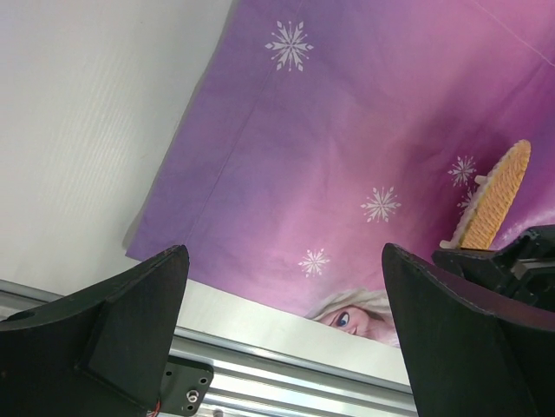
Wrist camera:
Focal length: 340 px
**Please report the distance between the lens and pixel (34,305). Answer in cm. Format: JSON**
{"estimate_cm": 32.4}

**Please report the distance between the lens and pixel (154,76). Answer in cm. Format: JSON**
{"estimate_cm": 28.2}

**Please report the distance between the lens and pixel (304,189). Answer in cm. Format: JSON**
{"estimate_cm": 34.0}

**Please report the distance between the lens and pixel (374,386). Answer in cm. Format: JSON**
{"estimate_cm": 45.7}

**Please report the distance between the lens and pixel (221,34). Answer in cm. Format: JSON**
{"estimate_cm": 28.1}

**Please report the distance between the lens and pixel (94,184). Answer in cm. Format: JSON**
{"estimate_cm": 29.9}

